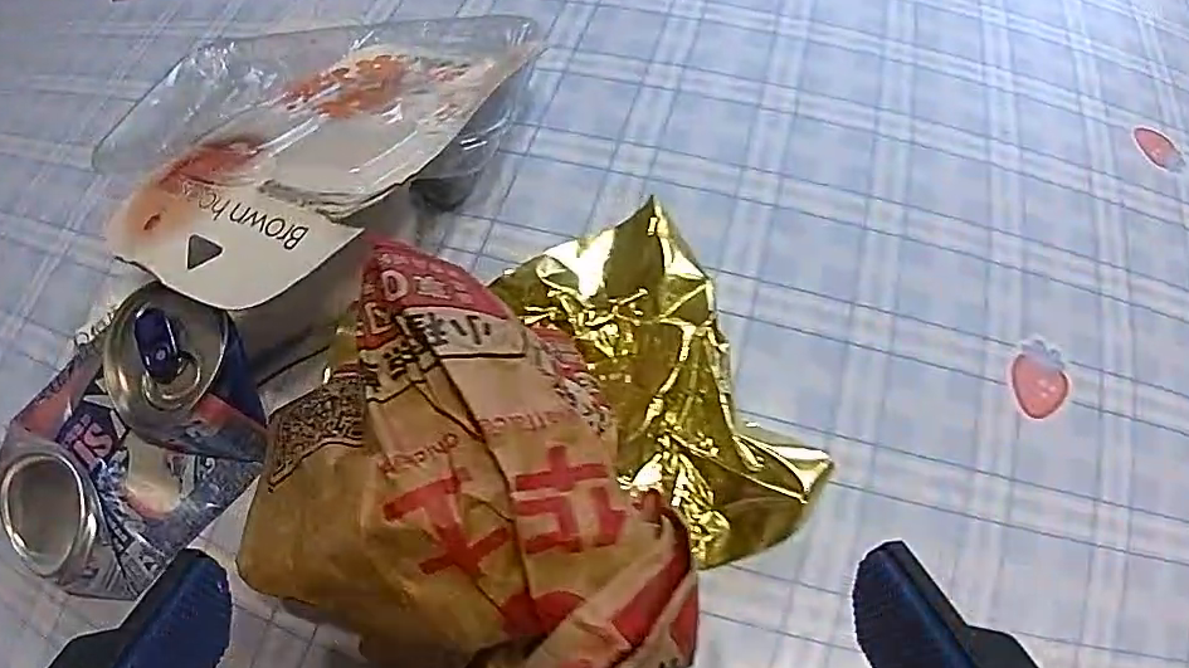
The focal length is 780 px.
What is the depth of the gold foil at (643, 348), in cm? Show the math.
Physical size: about 11.7 cm
Opposite edges: (572, 241), (774, 543)
Size in pixels = sqrt((774 - 572)^2 + (543 - 241)^2) = 363 px
Distance from the camera = focal length * physical size / size in pixels = 780 * 11.7 / 363 = 25.1 cm
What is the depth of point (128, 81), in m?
0.384
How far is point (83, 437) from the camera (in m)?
0.250
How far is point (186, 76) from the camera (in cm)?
33.4
